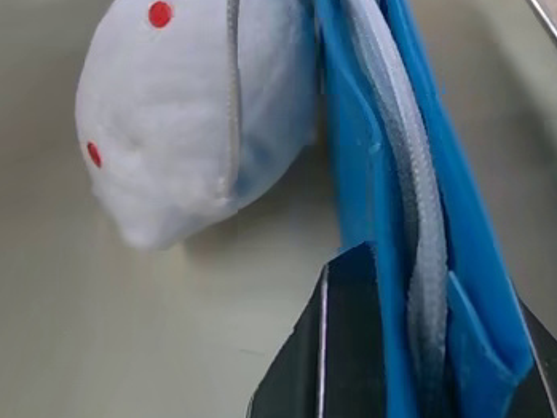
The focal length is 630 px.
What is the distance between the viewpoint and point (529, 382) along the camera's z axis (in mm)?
63

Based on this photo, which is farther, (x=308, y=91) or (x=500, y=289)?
(x=308, y=91)

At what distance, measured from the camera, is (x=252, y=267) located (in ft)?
0.551

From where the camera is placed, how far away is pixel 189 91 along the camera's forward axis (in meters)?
0.140

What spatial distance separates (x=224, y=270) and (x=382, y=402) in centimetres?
11.0

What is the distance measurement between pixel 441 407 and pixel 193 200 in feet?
0.309

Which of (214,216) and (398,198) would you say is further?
(214,216)

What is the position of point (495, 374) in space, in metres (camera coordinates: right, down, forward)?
(0.021, 0.016, 0.059)

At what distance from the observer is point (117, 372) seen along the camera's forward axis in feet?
0.502

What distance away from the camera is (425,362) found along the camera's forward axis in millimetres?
67

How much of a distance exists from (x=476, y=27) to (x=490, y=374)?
20.2 centimetres

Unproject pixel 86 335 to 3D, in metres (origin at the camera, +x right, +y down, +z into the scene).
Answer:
(-0.048, 0.032, 0.161)

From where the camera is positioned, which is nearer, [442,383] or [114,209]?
[442,383]

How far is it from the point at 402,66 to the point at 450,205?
0.027 m

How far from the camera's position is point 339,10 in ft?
0.371

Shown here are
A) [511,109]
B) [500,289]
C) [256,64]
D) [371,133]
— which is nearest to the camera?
[500,289]

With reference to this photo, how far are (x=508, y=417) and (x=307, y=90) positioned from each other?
10.4 centimetres

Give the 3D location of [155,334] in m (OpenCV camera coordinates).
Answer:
(-0.030, 0.031, 0.159)

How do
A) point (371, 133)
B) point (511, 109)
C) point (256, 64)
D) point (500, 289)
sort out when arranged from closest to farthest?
point (500, 289), point (371, 133), point (256, 64), point (511, 109)

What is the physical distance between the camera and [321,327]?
0.070 m

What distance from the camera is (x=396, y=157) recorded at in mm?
83

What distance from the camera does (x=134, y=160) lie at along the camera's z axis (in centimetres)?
14.9
